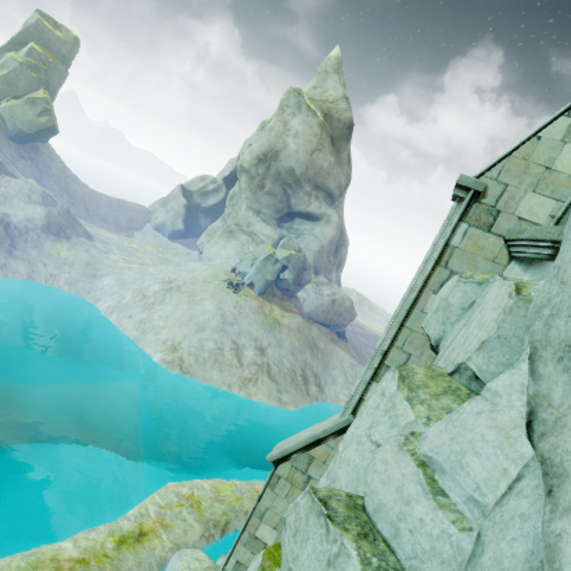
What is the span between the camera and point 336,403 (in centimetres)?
4269

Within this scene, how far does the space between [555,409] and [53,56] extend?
7554 cm

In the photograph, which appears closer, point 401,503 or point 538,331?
point 538,331

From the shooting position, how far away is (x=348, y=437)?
4612 mm

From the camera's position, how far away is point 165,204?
67.6 metres

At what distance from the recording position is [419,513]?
2400 millimetres

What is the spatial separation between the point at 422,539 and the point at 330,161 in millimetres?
53546

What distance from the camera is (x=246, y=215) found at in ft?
167

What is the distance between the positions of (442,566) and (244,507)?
21.3 metres

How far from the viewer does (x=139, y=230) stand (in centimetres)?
6630

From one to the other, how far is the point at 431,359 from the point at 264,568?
4.83 meters

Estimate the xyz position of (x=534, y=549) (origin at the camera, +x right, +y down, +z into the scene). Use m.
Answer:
(0.62, 0.67, 1.16)

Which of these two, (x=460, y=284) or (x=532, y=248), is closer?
(x=460, y=284)

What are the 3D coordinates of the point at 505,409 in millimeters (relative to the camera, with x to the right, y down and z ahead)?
(1119, 659, 2440)

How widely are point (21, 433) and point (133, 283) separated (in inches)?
727

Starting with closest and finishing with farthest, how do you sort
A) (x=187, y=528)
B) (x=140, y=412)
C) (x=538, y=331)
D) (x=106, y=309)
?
(x=538, y=331), (x=187, y=528), (x=140, y=412), (x=106, y=309)

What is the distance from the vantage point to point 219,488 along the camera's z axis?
70.3 ft

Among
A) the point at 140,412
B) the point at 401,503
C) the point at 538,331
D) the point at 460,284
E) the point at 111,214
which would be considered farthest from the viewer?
the point at 111,214

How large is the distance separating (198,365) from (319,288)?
18363mm

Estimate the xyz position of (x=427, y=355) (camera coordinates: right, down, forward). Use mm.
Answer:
(2576, 1350, 8646)

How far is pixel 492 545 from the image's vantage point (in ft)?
4.33

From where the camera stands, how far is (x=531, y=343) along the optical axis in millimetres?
1224

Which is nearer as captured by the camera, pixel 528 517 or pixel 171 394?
pixel 528 517
